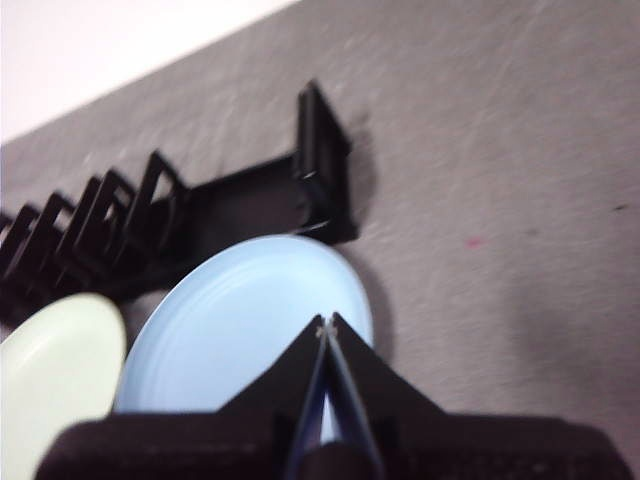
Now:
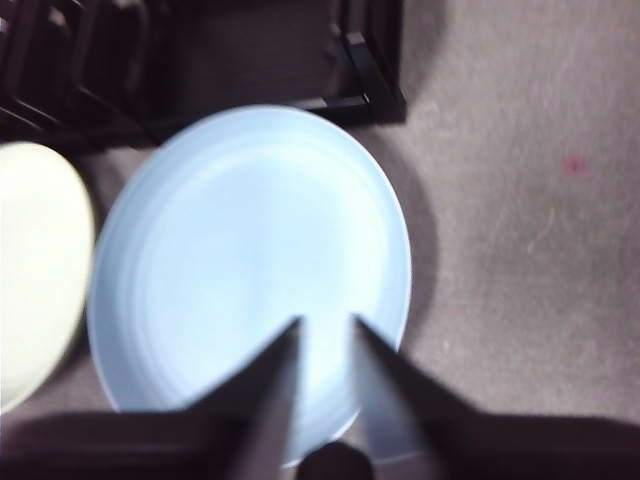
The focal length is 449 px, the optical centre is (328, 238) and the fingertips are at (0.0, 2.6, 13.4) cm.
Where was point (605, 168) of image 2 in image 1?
[493, 241]
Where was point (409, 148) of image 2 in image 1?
[363, 253]
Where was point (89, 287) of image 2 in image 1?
[117, 392]
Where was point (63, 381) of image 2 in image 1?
out of view
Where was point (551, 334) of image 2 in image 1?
[481, 357]
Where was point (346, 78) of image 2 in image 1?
[311, 211]
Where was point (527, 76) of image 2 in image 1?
[432, 197]
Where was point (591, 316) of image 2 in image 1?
[506, 338]
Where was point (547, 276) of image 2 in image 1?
[470, 316]
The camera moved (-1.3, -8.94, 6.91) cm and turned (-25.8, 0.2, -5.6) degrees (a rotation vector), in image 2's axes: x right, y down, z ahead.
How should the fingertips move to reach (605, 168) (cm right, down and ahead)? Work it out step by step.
Same point in image 1: (493, 241)
Lens distortion: small
With the camera's turn undone = (493, 241) rotated by (25.8, -0.2, 5.6) degrees = (517, 44)
Shift in y = 44 - 168 = -124 px
Pixels from centre = 44 - 238 = -194 px
Depth = (focal length * move down - pixels from centre * move ahead) / shift = (449 * (-8.94) - (-194) * 6.91) / (-124) = (-4014.06 - (-1340.54)) / (-124) = -2673.52 / (-124) = 21.6 cm
Right of the camera = (x - centre x) * depth / focal length = (605 - 328) * 21.6 / 449 = 13.3 cm
Down from the camera = (y - centre y) * depth / focal length = (168 - 238) * 21.6 / 449 = -3.4 cm
Offset = (right, down, depth) - fingertips = (13.3, -3.4, 21.6) - (0.0, 2.6, 13.4) = (13.3, -6.0, 8.2) cm
Between the fingers? no
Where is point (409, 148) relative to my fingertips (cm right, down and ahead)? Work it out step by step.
Same point in image 1: (363, 253)
Lens distortion: small
With the camera's turn undone = (363, 253) rotated by (25.8, -0.2, 5.6) degrees = (373, 43)
Shift in y = 43 - 148 = -105 px
Pixels from centre = 43 - 238 = -195 px
Depth = (focal length * move down - pixels from centre * move ahead) / shift = (449 * (-8.94) - (-195) * 6.91) / (-105) = (-4014.06 - (-1347.45)) / (-105) = -2666.61 / (-105) = 25.4 cm
Right of the camera = (x - centre x) * depth / focal length = (409 - 328) * 25.4 / 449 = 4.6 cm
Down from the camera = (y - centre y) * depth / focal length = (148 - 238) * 25.4 / 449 = -5.1 cm
Offset = (right, down, depth) - fingertips = (4.6, -5.1, 25.4) - (0.0, 2.6, 13.4) = (4.6, -7.7, 12.0) cm
Between the fingers? no
